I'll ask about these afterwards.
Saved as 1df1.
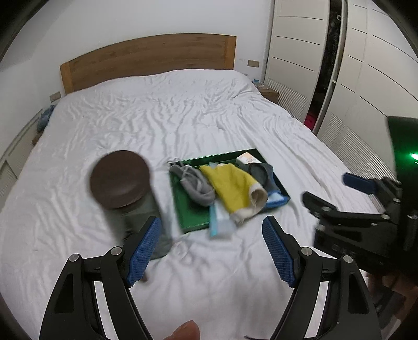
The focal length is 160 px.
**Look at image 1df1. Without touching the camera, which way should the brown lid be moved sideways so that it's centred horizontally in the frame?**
Right.

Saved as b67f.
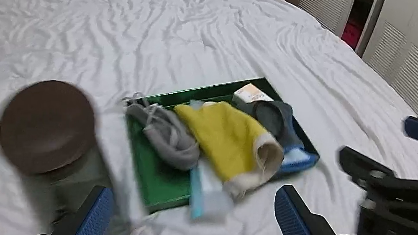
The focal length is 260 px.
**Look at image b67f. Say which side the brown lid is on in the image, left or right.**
Left.

